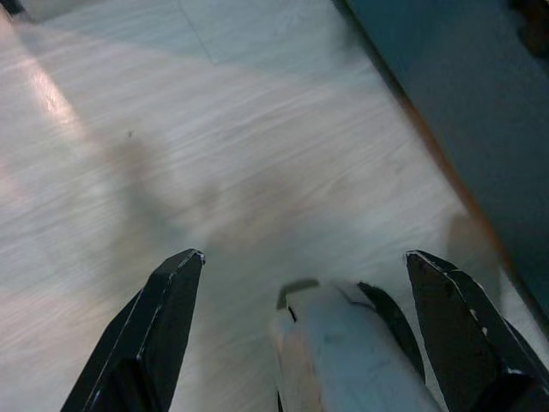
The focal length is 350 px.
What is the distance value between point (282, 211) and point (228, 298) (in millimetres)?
131

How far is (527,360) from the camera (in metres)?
0.07

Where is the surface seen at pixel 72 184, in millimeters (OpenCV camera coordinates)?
(-256, -26, 431)

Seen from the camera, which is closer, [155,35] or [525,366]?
[525,366]

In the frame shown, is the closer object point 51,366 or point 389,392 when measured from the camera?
point 389,392

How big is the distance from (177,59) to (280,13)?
0.18 m

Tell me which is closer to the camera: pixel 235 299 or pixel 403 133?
pixel 235 299

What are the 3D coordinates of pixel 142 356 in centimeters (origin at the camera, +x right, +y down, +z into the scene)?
(-2.6, 2.9, 6.6)

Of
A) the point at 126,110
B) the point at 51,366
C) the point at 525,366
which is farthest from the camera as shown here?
the point at 126,110

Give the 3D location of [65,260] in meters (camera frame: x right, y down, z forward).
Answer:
(-0.251, 0.066, 0.409)

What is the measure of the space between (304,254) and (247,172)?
0.13 metres

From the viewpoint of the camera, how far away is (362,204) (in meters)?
0.48

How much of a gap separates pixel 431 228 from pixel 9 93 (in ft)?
1.94

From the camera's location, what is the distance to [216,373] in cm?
39.9

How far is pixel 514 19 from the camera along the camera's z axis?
0.34 metres

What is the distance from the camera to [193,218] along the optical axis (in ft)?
1.46

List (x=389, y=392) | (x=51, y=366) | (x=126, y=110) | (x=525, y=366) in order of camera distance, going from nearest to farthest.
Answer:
(x=525, y=366) → (x=389, y=392) → (x=51, y=366) → (x=126, y=110)

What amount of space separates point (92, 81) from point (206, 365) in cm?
39.4

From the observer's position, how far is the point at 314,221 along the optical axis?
18.39 inches

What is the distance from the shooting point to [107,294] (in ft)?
1.33

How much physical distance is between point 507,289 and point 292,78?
0.43 m

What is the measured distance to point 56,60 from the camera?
0.46 meters

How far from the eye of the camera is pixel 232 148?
0.47m
